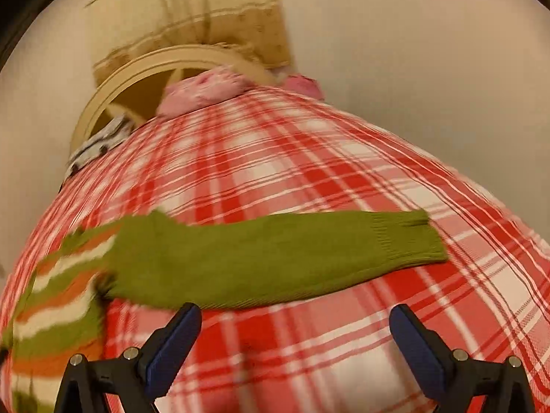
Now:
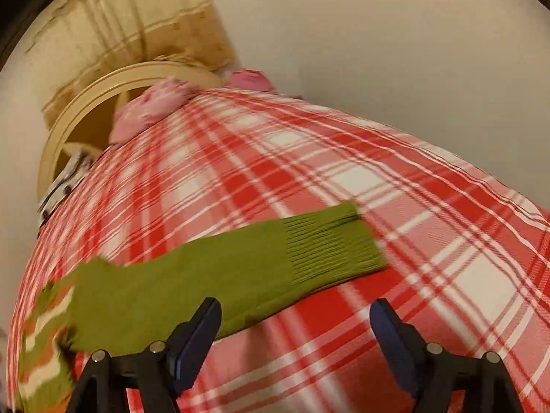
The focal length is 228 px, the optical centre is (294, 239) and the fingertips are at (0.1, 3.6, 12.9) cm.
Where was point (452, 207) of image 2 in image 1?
[489, 231]
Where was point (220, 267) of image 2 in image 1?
[311, 239]
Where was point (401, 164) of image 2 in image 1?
[453, 192]
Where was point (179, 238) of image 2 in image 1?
[259, 210]
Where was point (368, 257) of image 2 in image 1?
[435, 251]
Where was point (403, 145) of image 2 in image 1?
[453, 178]
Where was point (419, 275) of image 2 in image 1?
[468, 270]
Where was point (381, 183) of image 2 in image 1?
[440, 203]
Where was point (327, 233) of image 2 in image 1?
[406, 229]
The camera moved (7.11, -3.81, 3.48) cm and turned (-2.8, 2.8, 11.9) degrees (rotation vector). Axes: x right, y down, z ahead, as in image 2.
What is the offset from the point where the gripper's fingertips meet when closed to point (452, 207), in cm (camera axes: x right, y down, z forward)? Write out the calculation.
In image 1: (489, 231)
Lens distortion: too large to triangulate
Depth by eye ≈ 17.7 cm
Right of the camera ≈ 15.0 cm
Down from the camera ≈ -3.0 cm
Offset = (right, down, depth) - fingertips = (15.0, -3.0, 17.7) - (0.1, 3.6, 12.9) = (14.9, -6.6, 4.8) cm
Would the fingertips close on that exact spot? no
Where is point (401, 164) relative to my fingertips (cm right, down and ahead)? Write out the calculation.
In image 1: (453, 192)
Lens distortion: too large to triangulate
Depth by eye ≈ 23.3 cm
Right of the camera ≈ 12.4 cm
Down from the camera ≈ -8.7 cm
Offset = (right, down, depth) - fingertips = (12.4, -8.7, 23.3) - (0.1, 3.6, 12.9) = (12.3, -12.3, 10.4) cm
Would the fingertips close on that exact spot? no
